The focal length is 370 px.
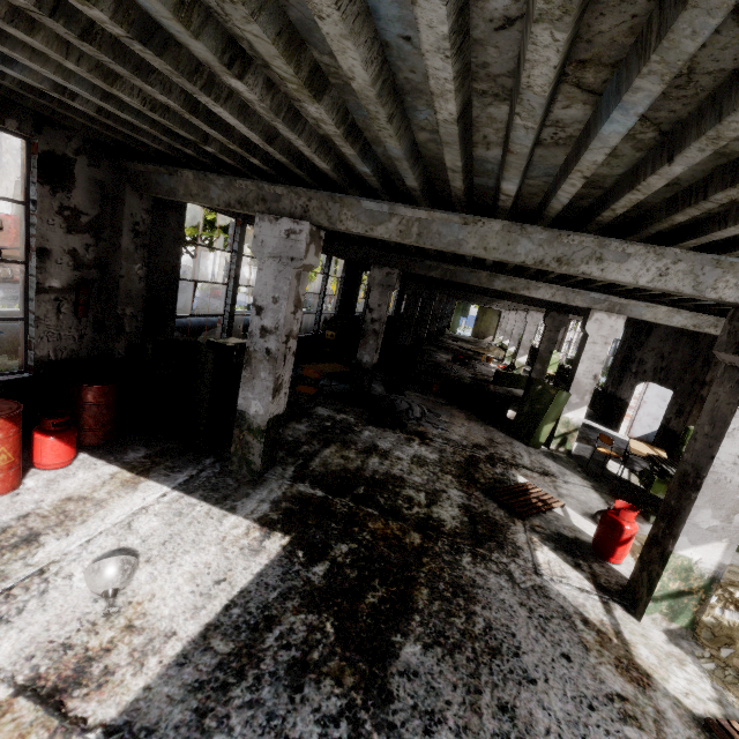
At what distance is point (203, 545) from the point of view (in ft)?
14.1

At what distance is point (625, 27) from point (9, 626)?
18.7ft

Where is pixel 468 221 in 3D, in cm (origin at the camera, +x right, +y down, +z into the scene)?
(118, -177, 440)

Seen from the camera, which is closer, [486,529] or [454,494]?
[486,529]

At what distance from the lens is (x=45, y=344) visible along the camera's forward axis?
545 cm

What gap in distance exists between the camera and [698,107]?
2.14 metres

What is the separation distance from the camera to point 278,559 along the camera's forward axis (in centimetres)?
434

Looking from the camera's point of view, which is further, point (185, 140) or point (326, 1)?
point (185, 140)

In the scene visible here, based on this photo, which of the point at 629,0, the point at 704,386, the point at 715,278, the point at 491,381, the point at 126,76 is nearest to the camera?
the point at 629,0

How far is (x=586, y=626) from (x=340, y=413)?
6.40 m

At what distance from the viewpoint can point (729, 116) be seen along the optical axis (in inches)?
74.7

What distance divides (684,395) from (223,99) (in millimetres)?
12957

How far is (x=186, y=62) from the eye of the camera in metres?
2.78

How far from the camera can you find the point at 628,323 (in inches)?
573

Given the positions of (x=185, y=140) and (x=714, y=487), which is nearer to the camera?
(x=714, y=487)

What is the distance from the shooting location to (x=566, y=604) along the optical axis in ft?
15.2

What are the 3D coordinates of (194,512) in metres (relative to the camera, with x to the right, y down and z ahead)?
(-2.28, 1.86, 4.81)

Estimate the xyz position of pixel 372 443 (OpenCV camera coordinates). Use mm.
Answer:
(63, 1635, 8109)

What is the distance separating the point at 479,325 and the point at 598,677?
43672 millimetres

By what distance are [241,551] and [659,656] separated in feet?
16.0

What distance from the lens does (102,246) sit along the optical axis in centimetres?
586

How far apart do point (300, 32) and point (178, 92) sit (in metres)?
1.78

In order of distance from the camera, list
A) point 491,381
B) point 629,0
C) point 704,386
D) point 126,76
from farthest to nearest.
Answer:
point 491,381 → point 704,386 → point 126,76 → point 629,0
